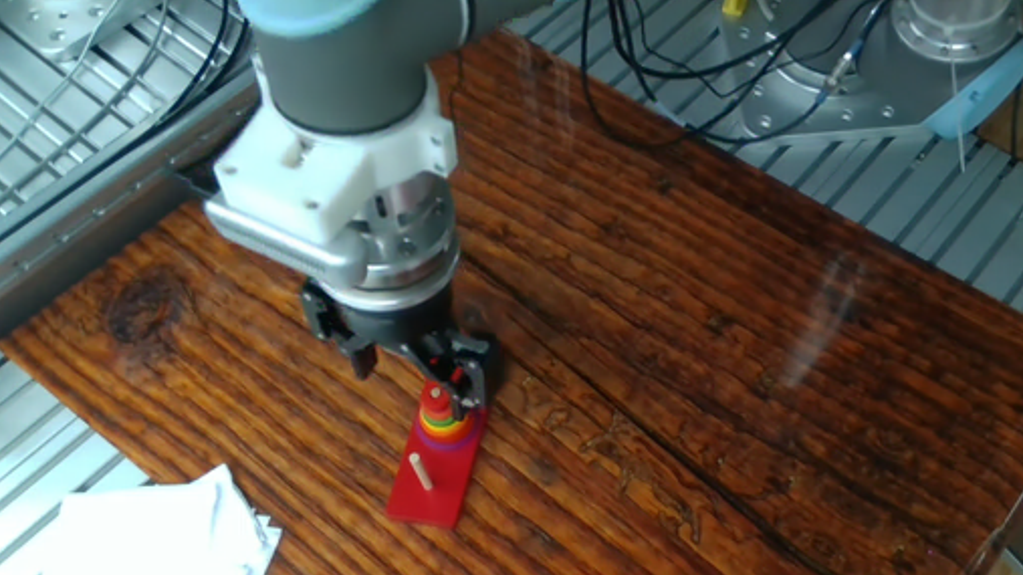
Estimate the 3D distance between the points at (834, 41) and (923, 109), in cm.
11.8
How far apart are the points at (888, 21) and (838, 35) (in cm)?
5.7
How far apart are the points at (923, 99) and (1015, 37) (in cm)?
9.6
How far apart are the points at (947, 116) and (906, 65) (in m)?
0.061
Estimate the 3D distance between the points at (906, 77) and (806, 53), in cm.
13.8
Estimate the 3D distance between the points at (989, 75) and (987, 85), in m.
0.011
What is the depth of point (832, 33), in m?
0.933
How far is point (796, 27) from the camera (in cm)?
97.1
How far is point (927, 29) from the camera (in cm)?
82.2
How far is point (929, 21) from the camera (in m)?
0.813
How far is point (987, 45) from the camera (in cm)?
82.3
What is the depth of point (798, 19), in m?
0.961
